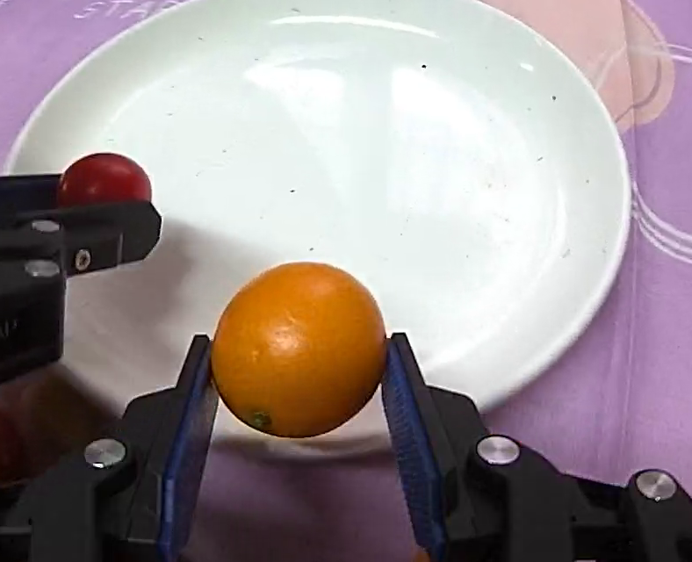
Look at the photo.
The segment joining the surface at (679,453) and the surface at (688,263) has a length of 3.0 inches.
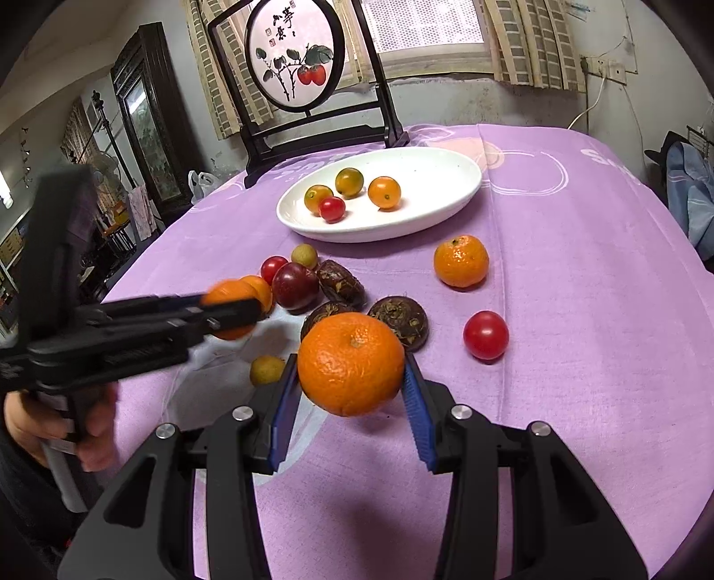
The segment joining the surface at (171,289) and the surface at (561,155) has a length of 24.1 inches.
